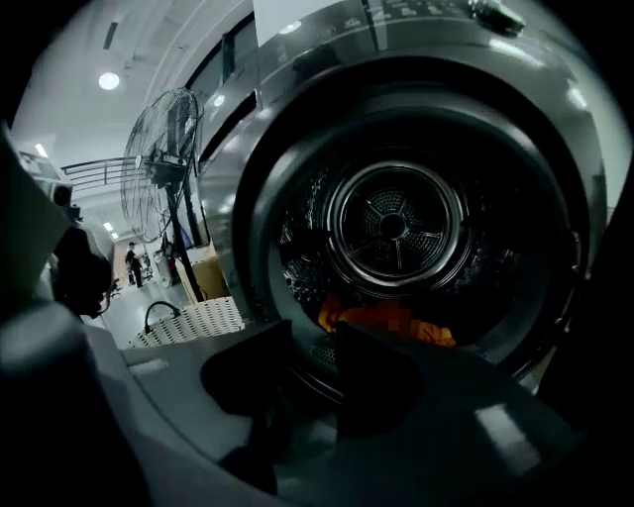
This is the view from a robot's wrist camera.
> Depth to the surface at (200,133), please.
approximately 18.8 cm
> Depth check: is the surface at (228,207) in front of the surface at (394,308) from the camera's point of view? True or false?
true
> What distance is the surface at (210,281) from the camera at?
approximately 88.9 cm
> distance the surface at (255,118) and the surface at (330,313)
approximately 42.3 cm
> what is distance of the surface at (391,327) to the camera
approximately 30.9 cm
